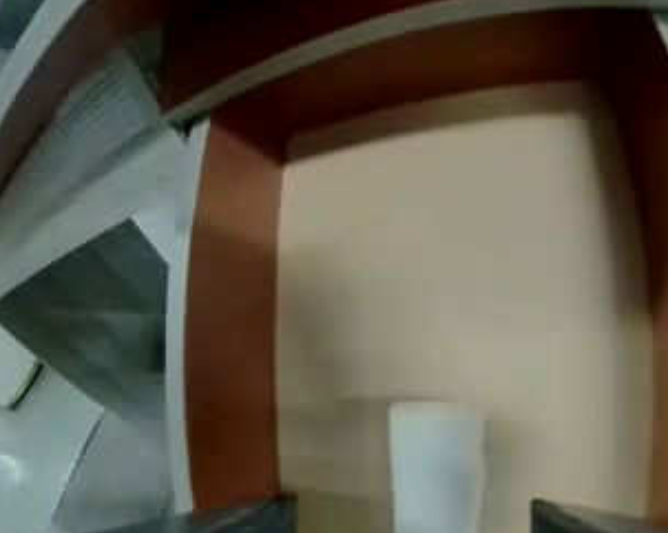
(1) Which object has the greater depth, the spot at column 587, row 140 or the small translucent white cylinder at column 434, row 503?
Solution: The spot at column 587, row 140.
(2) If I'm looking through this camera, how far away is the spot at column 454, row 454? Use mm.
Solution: 83 mm.
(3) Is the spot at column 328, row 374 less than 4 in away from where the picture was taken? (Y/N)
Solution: N.
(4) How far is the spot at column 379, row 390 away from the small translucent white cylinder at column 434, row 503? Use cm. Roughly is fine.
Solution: 6 cm.
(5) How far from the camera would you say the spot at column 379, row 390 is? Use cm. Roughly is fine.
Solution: 13 cm.
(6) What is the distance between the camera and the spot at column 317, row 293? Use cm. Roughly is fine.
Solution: 16 cm.
